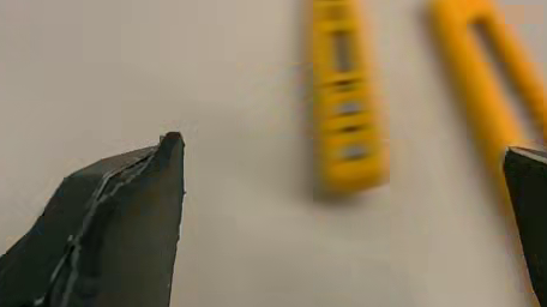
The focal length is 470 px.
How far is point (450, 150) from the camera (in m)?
0.144
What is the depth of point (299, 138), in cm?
13.6
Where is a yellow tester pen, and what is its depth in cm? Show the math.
Location: (346, 127)
Edge pixels: (310, 57), (365, 47)
Apparent span = sqrt((365 - 310)^2 + (57 - 47)^2) = 56 px
Real span ≈ 1.7 cm
Depth = focal length * real span / apparent span = 470 * 1.7 / 56 = 14.3 cm
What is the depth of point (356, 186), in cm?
12.5
